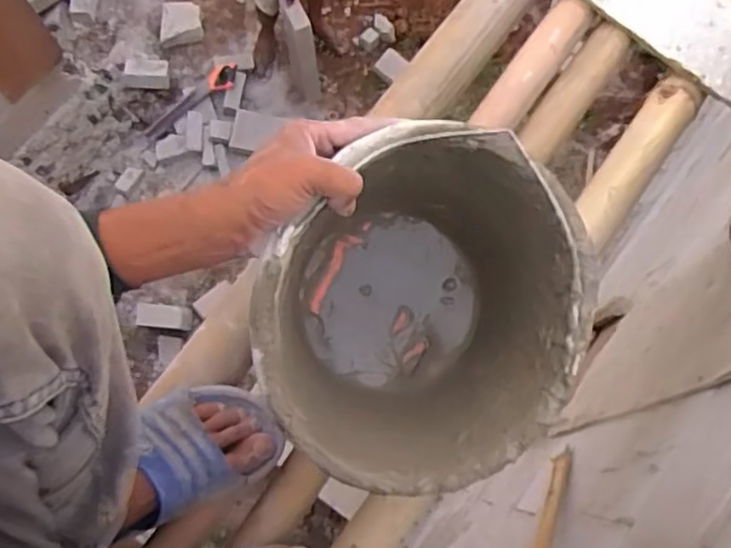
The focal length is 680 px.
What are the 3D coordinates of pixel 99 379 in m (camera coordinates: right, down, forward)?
(-0.136, 0.054, 0.344)

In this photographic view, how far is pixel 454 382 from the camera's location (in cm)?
66.0

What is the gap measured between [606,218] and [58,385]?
2.313ft

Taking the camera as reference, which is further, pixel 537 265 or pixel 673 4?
pixel 673 4

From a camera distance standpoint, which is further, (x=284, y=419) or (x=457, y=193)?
(x=457, y=193)

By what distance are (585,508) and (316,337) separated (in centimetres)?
54.8

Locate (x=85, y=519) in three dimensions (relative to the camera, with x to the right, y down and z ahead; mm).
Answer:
(-226, 198, 543)

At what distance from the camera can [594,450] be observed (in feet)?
3.721

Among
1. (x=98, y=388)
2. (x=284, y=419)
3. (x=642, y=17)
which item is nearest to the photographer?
(x=98, y=388)

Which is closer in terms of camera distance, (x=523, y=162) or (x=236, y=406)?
(x=523, y=162)

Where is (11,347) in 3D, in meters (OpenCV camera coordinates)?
(-0.142, 0.030, 0.270)

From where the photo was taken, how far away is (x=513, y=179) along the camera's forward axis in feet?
1.806

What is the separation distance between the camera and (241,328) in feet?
2.413

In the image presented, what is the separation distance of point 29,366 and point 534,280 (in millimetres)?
426

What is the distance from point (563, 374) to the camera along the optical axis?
0.534 m

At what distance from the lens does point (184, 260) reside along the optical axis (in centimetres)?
50.0

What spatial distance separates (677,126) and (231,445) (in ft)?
2.177

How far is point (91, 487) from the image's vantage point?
0.528 metres

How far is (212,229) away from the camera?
19.04 inches

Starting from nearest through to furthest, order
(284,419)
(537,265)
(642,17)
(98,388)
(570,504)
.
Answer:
(98,388) < (284,419) < (537,265) < (642,17) < (570,504)

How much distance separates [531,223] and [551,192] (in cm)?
4.5

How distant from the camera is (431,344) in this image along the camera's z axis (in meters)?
0.714

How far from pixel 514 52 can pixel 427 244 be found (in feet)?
0.912
